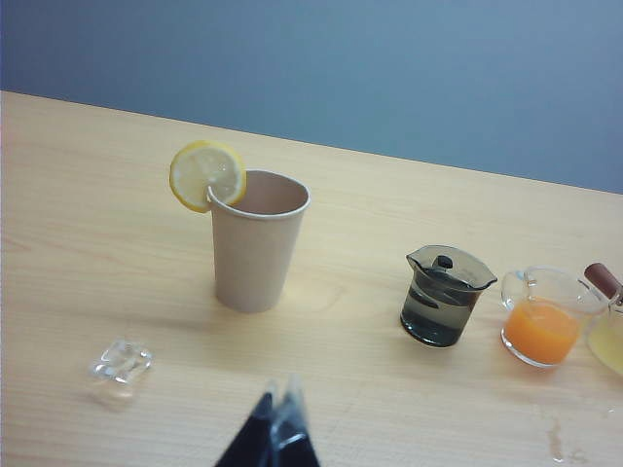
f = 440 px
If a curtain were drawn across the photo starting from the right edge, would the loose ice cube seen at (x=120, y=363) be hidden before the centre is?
No.
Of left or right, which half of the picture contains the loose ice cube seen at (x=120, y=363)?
Left.
